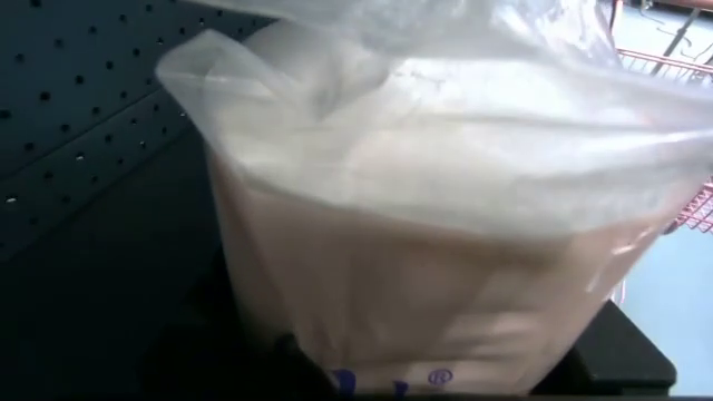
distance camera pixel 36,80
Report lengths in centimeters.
24.9
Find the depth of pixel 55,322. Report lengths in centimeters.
23.9
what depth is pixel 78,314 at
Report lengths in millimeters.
245
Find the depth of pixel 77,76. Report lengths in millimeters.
274
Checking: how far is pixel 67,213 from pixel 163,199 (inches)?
2.7
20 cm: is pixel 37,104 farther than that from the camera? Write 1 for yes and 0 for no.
1
